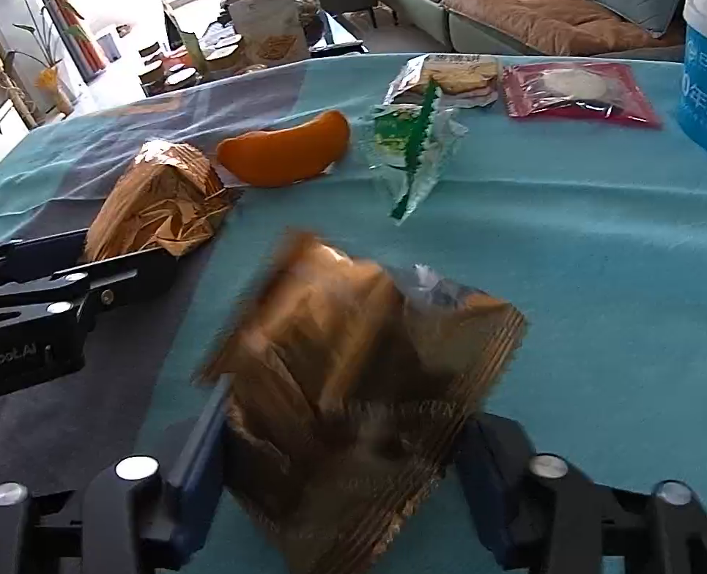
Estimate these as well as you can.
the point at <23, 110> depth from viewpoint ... 2.326 metres.
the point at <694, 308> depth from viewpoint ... 0.118 metres.
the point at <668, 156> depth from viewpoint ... 0.162 metres.
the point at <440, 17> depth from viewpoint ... 1.409 metres.
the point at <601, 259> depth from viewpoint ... 0.138 metres.
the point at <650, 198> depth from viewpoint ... 0.149 metres.
